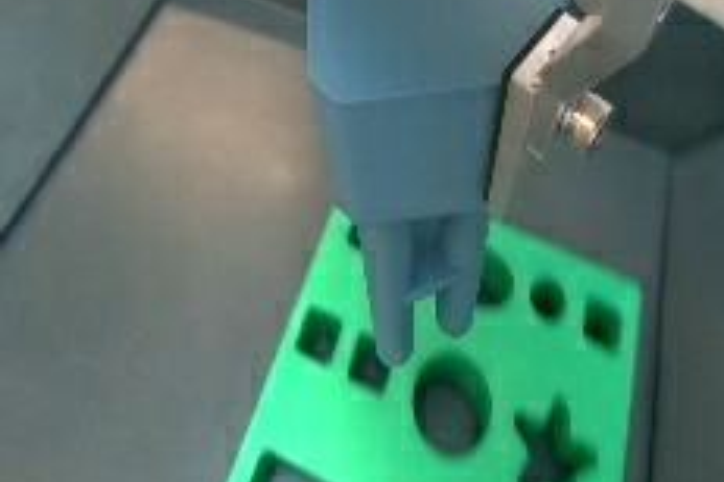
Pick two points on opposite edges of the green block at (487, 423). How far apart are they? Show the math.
Actual span ≈ 23.9 cm
Endpoints: (260, 400), (625, 437)
Apparent span = √((625 − 260)² + (437 − 400)²) = 367 px
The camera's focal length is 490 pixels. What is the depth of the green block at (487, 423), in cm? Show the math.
Distance from the camera = focal length × actual span ÷ apparent span = 490 × 23.9 ÷ 367 = 31.9 cm
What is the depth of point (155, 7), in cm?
52.7
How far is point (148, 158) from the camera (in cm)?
45.2
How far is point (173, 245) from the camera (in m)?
0.418
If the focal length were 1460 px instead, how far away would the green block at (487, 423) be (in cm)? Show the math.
Distance from the camera = focal length × actual span ÷ apparent span = 1460 × 23.9 ÷ 367 = 95.1 cm
